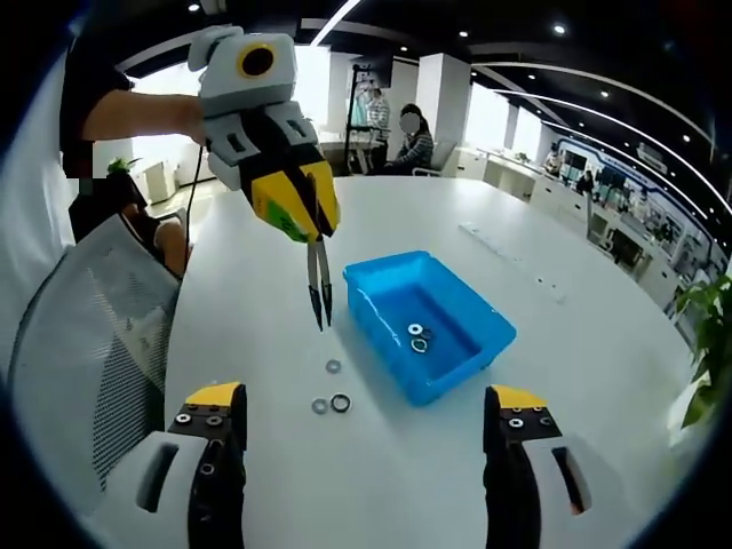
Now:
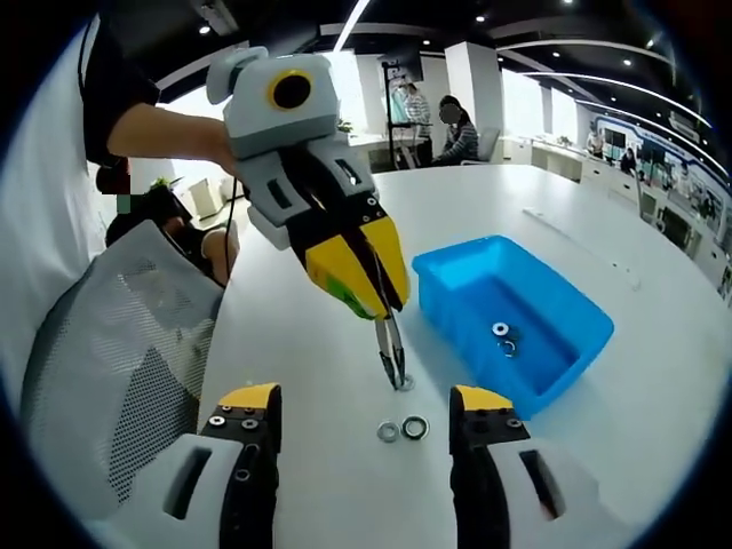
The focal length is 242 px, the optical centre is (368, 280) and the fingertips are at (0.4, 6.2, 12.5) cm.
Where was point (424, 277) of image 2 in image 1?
[353, 284]
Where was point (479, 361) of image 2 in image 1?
[393, 354]
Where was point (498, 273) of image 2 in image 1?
[419, 283]
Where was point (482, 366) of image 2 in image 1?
[394, 358]
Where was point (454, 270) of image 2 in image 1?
[381, 278]
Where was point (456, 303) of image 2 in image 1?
[379, 306]
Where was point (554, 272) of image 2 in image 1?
[465, 285]
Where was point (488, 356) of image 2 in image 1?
[401, 350]
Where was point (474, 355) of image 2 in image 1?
[388, 348]
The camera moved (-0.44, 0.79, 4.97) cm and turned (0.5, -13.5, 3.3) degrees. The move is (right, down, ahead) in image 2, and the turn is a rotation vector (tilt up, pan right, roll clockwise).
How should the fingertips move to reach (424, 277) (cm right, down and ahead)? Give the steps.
In image 1: (353, 284)
Lens distortion: too large to triangulate
Depth by eye ≈ 20.3 cm
Right of the camera = (x − centre x) × depth / focal length = (424 − 368) × 20.3 / 242 = 4.7 cm
Down from the camera = (y − centre y) × depth / focal length = (277 − 280) × 20.3 / 242 = -0.3 cm
Offset = (right, down, depth) − fingertips = (4.7, -0.3, 20.3) − (0.4, 6.2, 12.5) = (4.3, -6.5, 7.8) cm
Between the fingers? no
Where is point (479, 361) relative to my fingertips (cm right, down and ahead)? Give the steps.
In image 1: (393, 354)
Lens distortion: too large to triangulate
Depth by eye ≈ 15.1 cm
Right of the camera ≈ 7.9 cm
Down from the camera ≈ 5.8 cm
Offset = (right, down, depth) − fingertips = (7.9, 5.8, 15.1) − (0.4, 6.2, 12.5) = (7.5, -0.4, 2.6) cm
Between the fingers? no
